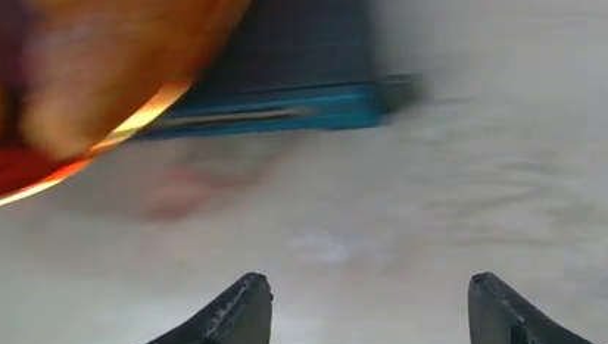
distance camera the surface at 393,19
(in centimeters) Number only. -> 28.4
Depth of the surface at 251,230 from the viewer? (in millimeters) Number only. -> 281
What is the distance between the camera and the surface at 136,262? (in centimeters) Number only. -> 29.3
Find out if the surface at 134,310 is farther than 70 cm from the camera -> No
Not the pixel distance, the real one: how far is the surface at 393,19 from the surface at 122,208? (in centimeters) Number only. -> 14.8
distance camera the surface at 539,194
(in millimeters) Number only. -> 250
